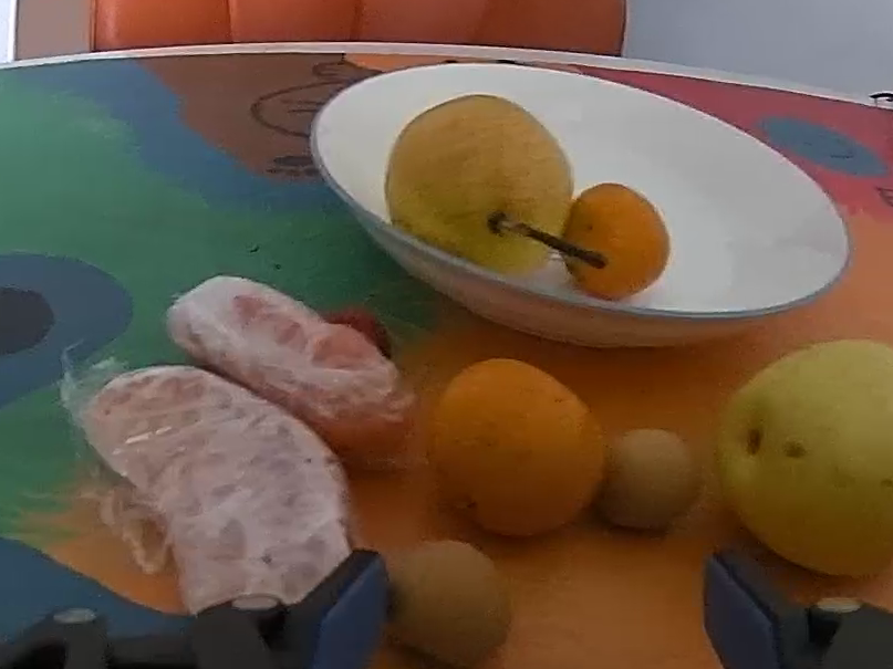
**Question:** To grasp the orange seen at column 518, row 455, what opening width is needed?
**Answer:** 4.2 cm

